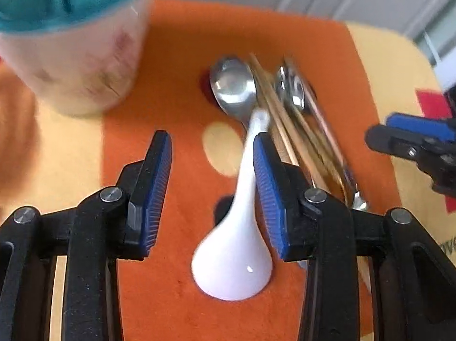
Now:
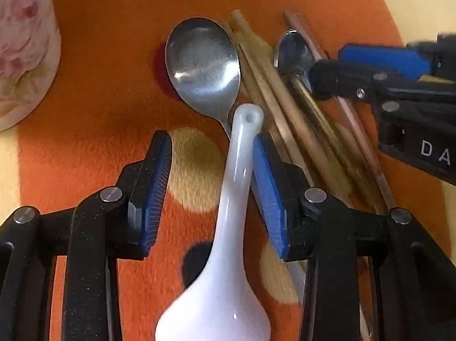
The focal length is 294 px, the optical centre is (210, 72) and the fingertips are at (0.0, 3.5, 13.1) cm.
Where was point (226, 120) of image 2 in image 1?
[246, 121]
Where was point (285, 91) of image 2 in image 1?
[282, 105]
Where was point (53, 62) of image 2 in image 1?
[132, 72]
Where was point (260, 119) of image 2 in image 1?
[267, 121]
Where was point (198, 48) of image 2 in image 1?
[232, 73]
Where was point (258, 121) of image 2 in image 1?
[266, 122]
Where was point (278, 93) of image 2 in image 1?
[277, 106]
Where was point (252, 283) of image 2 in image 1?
[261, 231]
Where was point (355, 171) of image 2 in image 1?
[329, 162]
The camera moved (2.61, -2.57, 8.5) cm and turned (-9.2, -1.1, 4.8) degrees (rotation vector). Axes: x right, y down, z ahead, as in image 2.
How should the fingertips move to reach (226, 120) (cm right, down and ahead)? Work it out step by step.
Match in image 1: (246, 121)
Lens distortion: small
With the camera's turn undone = (246, 121) rotated by (9.2, 1.1, -4.8) degrees = (253, 70)
Shift in y = 70 - 120 = -50 px
Pixels from centre = 70 - 72 = -2 px
Depth = (focal length · move down - pixels from centre · move ahead) / shift = (294 · (-2.57) - (-2) · 8.5) / (-50) = (-755.58 - (-17)) / (-50) = -738.58 / (-50) = 14.8 cm
Right of the camera = (x - centre x) · depth / focal length = (226 - 210) · 14.8 / 294 = 0.8 cm
Down from the camera = (y - centre y) · depth / focal length = (120 - 72) · 14.8 / 294 = 2.4 cm
From the fingertips = (right, down, depth) - fingertips = (0.8, 2.4, 14.8) - (0.0, 3.5, 13.1) = (0.8, -1.1, 1.7) cm
Is that point where the fingertips would close? no
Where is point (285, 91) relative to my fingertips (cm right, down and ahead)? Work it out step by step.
Match in image 1: (282, 105)
Lens distortion: small
With the camera's turn undone = (282, 105) rotated by (9.2, 1.1, -4.8) degrees = (288, 51)
Shift in y = 51 - 91 = -40 px
Pixels from centre = 51 - 72 = -21 px
Depth = (focal length · move down - pixels from centre · move ahead) / shift = (294 · (-2.57) - (-21) · 8.5) / (-40) = (-755.58 - (-178.5)) / (-40) = -577.08 / (-40) = 14.4 cm
Right of the camera = (x - centre x) · depth / focal length = (285 - 210) · 14.4 / 294 = 3.7 cm
Down from the camera = (y - centre y) · depth / focal length = (91 - 72) · 14.4 / 294 = 0.9 cm
From the fingertips = (right, down, depth) - fingertips = (3.7, 0.9, 14.4) - (0.0, 3.5, 13.1) = (3.7, -2.6, 1.3) cm
Is that point where the fingertips would close? no
